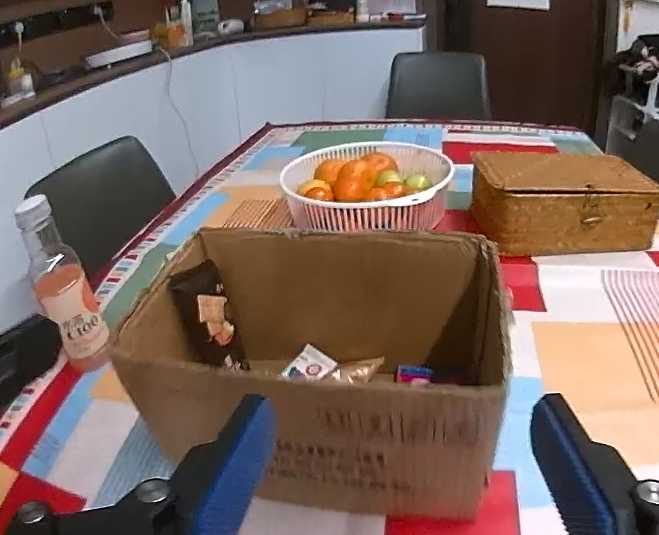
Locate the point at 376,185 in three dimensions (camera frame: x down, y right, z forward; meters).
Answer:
(-0.123, 0.070, 0.680)

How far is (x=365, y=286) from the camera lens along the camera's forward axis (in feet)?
1.189

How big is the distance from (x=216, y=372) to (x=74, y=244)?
2.627 feet

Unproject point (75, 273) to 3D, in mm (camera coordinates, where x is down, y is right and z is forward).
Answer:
(5, -273, 433)

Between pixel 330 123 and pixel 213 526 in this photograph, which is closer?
pixel 213 526

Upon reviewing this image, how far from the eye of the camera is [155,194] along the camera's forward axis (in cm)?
105.2

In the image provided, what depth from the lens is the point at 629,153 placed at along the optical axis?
2.794 feet

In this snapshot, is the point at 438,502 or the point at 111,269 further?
the point at 111,269

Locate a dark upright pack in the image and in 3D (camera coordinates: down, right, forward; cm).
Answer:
(209,316), at (3.8, -9.4, 34.7)

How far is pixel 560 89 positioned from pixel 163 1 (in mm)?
2229

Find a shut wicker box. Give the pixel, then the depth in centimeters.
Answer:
(566, 204), 52.1 centimeters

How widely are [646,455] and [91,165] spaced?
110.3cm

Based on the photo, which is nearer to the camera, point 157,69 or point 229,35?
point 157,69

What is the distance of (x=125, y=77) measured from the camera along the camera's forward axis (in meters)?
1.331

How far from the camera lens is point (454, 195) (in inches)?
29.38

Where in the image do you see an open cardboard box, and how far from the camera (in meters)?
(337, 433), 0.237 meters

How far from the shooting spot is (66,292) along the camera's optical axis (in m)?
0.424

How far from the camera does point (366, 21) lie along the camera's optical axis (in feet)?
6.092

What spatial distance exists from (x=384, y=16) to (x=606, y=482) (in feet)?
7.392

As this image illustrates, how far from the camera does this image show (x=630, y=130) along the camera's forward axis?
6.007 ft
